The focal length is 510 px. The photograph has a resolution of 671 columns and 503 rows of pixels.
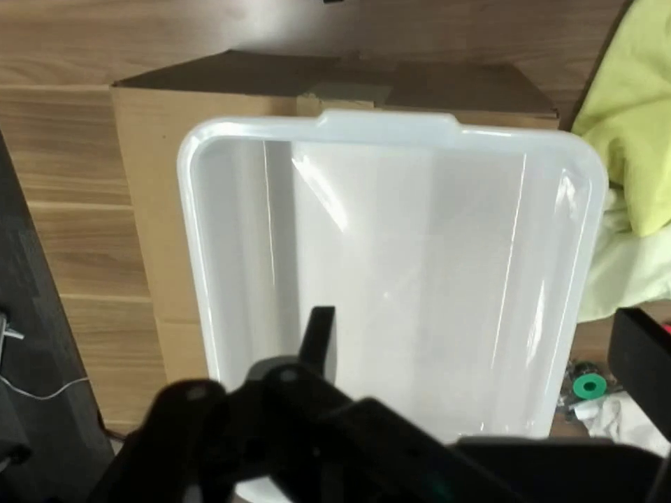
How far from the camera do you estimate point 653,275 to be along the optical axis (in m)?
0.627

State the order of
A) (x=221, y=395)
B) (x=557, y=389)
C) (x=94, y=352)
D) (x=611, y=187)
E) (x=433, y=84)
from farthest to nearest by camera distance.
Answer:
(x=94, y=352) > (x=611, y=187) > (x=433, y=84) > (x=557, y=389) > (x=221, y=395)

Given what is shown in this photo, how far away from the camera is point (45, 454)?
2.518 metres

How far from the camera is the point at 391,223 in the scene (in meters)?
0.425

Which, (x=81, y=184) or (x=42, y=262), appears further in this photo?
(x=42, y=262)

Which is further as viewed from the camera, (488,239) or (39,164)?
(39,164)

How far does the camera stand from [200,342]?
1.722ft

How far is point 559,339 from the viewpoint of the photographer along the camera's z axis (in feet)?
1.133

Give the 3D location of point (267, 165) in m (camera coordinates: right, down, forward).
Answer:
(-0.054, -0.069, 0.419)

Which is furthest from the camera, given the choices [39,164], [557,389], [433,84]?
[39,164]

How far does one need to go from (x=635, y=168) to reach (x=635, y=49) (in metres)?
0.130

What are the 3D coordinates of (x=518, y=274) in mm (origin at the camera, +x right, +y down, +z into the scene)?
(148, 18, 402)

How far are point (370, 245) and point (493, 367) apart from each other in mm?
167

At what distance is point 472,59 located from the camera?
595mm

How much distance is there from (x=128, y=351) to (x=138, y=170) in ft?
1.849

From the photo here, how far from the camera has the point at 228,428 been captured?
4.30 inches

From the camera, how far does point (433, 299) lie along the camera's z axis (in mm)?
445

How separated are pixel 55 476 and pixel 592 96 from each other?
2.897m

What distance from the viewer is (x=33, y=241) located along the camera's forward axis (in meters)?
1.852

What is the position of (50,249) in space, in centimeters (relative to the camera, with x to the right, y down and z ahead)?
(-44.2, -0.4, 84.2)

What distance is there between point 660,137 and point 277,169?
43.4 centimetres

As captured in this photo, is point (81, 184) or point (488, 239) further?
point (81, 184)

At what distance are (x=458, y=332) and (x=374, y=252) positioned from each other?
0.358 feet
